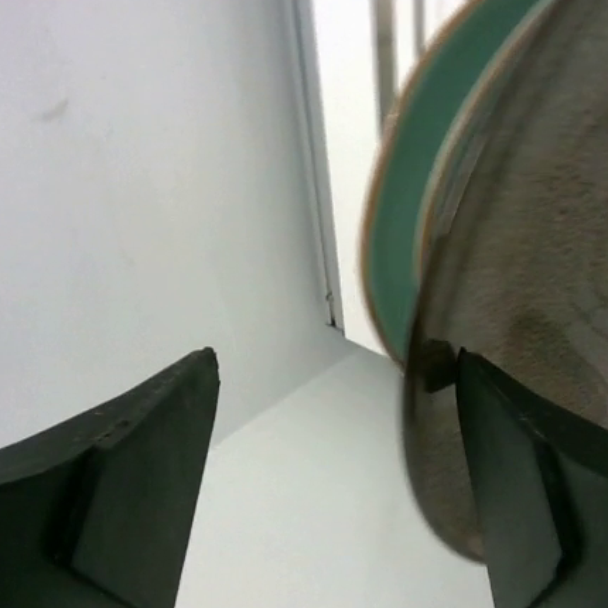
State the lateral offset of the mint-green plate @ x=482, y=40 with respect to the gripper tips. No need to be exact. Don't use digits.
right by forty-four millimetres
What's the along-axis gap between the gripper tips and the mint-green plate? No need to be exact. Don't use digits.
eighty-three millimetres
